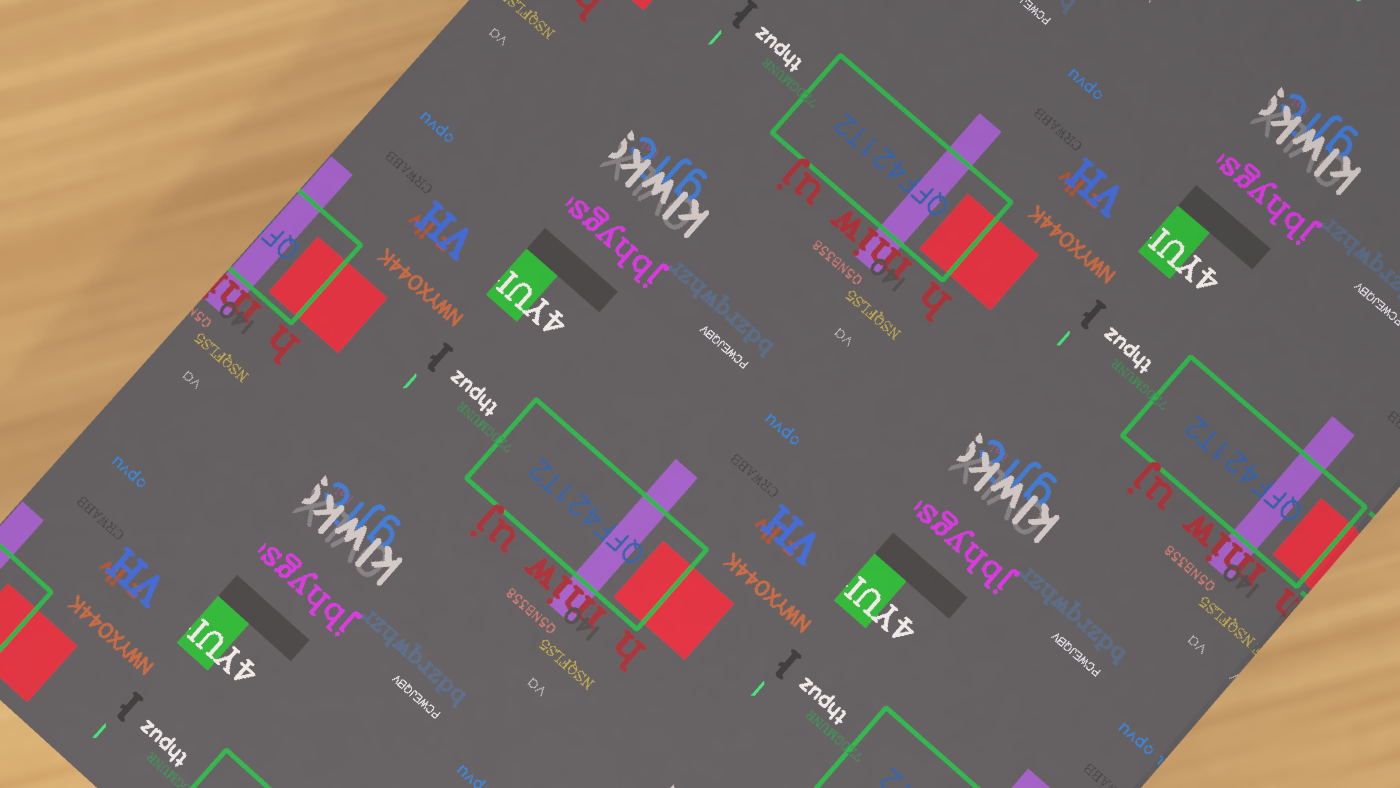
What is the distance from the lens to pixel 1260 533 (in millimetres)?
292

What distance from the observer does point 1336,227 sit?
11.59 inches

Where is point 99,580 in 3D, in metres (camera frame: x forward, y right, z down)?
(0.293, -0.080, 0.025)

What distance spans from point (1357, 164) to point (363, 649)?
0.148 m

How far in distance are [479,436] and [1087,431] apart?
0.081 meters

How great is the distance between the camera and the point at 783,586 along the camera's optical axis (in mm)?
292

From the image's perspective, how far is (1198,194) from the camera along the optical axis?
29.5 centimetres

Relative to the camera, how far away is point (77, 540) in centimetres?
29.4

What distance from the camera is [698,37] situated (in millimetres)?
297

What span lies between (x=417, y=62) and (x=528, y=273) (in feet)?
0.107

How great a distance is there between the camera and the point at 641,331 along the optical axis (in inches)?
11.60

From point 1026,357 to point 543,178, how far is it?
69 mm

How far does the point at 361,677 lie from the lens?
0.958 ft

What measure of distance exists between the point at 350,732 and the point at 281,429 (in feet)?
0.136

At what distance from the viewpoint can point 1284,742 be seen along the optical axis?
1.023 feet

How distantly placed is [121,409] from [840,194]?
101 millimetres

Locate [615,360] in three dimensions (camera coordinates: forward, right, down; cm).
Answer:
(29.5, -1.1, -0.4)

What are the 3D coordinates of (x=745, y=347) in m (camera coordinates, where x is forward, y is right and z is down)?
(0.294, 0.006, -0.006)
